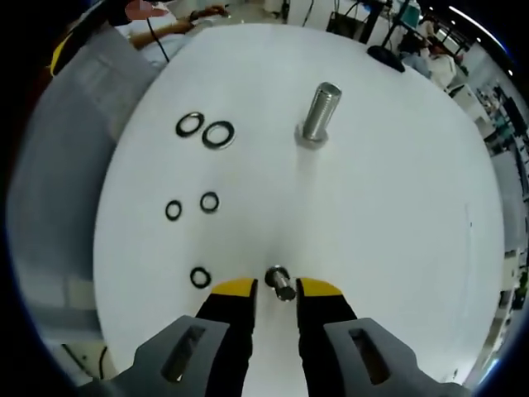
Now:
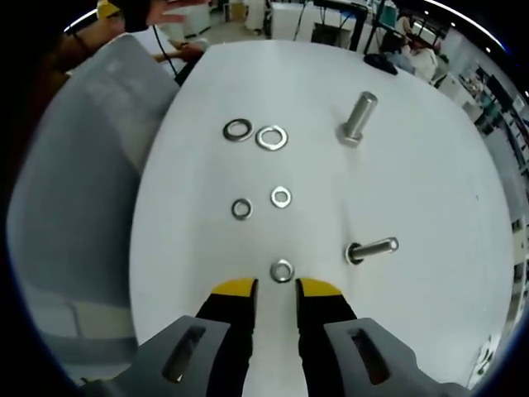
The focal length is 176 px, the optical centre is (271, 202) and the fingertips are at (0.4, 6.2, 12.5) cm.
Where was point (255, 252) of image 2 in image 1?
[199, 252]
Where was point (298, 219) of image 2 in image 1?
[236, 222]
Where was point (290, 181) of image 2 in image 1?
[233, 183]
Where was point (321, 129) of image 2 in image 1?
[279, 127]
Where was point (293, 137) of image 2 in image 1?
[243, 135]
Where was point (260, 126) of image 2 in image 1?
[211, 121]
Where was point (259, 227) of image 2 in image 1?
[201, 227]
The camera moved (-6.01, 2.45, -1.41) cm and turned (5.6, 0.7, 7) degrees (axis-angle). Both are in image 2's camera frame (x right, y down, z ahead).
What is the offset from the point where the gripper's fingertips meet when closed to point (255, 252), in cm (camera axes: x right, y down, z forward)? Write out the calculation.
Same point in image 1: (199, 252)
Lens distortion: too large to triangulate
Depth by eye: about 13.5 cm
Right of the camera: about -1.3 cm
Down from the camera: about 4.0 cm
From the fingertips = (right, down, depth) - fingertips = (-1.3, 4.0, 13.5) - (0.4, 6.2, 12.5) = (-1.7, -2.2, 1.0) cm
Would the fingertips close on that exact spot? no
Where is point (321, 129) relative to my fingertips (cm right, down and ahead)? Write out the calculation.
Same point in image 1: (279, 127)
Lens distortion: too large to triangulate
Depth by eye: about 18.6 cm
Right of the camera: about 5.8 cm
Down from the camera: about -8.4 cm
From the fingertips = (right, down, depth) - fingertips = (5.8, -8.4, 18.6) - (0.4, 6.2, 12.5) = (5.4, -14.6, 6.1) cm
Would the fingertips close on that exact spot? no
